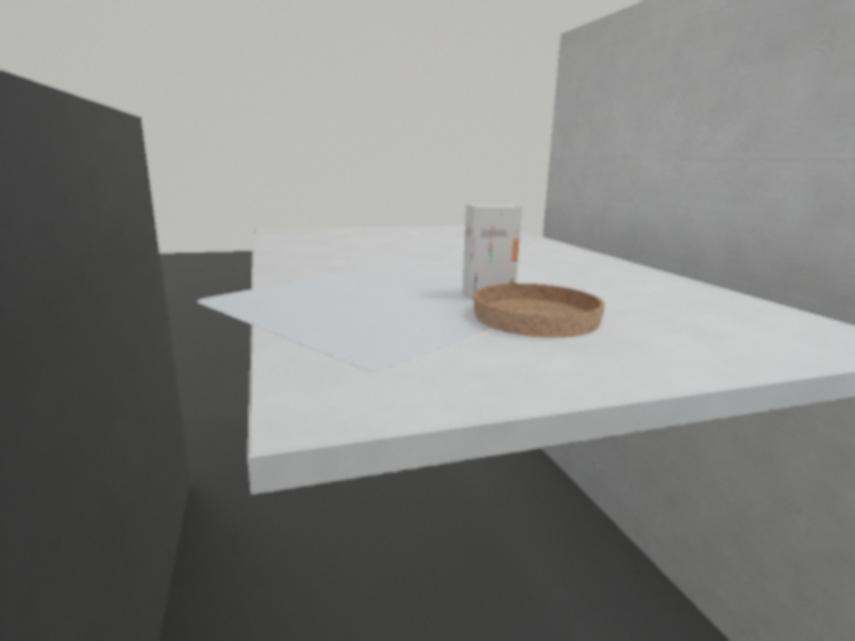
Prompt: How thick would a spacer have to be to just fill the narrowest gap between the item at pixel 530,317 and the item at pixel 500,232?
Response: 0.011 metres

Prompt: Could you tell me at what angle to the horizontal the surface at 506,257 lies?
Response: 90 deg

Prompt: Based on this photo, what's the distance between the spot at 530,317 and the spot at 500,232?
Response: 0.161 metres

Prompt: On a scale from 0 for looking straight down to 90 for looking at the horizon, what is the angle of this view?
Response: 73 deg

